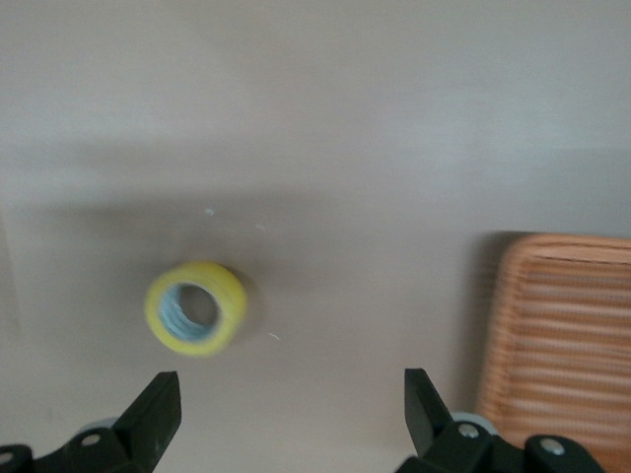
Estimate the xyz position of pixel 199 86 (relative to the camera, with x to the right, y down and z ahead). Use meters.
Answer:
(-0.140, -0.179, 0.448)

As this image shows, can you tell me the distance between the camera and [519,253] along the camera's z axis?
1.311ft

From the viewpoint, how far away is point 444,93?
16.60 inches

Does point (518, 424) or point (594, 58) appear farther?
point (518, 424)

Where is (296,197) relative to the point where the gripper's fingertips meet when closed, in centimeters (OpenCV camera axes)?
(-1.5, -10.8, 29.6)

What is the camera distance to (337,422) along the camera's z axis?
0.505m

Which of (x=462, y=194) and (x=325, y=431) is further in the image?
(x=325, y=431)

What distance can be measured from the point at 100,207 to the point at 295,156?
0.863 ft

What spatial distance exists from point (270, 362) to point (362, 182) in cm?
26.1

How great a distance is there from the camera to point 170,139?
1.519 feet

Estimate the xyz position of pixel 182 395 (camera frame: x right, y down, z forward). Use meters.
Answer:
(-0.187, 0.218, 0.524)

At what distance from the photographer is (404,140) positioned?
435 millimetres

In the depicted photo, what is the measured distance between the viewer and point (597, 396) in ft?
1.503

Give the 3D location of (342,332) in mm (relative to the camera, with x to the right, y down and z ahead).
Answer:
(31, 120, 483)

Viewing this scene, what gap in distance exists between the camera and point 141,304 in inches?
19.98

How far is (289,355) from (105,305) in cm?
25.7

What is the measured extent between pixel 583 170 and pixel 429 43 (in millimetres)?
221

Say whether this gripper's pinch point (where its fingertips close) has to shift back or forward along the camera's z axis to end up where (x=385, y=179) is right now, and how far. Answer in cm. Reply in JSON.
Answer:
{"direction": "forward", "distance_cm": 28.1}

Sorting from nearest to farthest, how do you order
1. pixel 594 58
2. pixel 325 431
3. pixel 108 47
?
pixel 594 58 → pixel 108 47 → pixel 325 431

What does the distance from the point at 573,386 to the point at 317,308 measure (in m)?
0.324

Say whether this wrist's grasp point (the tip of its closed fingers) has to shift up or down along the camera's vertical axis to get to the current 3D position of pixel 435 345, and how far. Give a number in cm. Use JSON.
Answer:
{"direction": "down", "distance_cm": 7.3}

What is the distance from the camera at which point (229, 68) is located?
17.36 inches

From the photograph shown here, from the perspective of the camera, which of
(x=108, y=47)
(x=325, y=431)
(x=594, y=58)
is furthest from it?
(x=325, y=431)

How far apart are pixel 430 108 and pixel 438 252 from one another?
0.542 ft

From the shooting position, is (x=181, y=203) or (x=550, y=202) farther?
(x=181, y=203)

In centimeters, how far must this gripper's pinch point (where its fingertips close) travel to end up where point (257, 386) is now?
38.0

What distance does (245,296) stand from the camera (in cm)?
48.9
